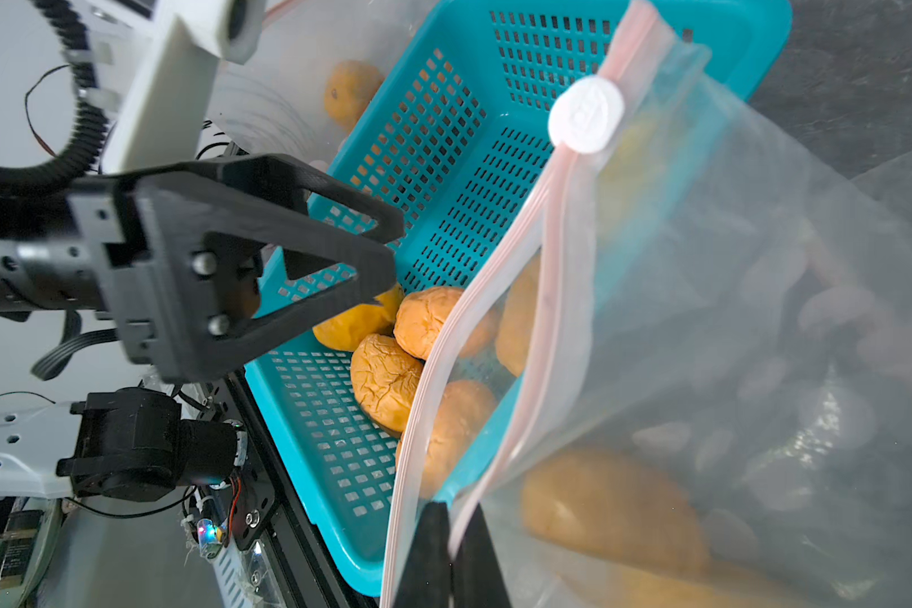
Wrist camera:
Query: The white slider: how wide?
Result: About 1.5 centimetres
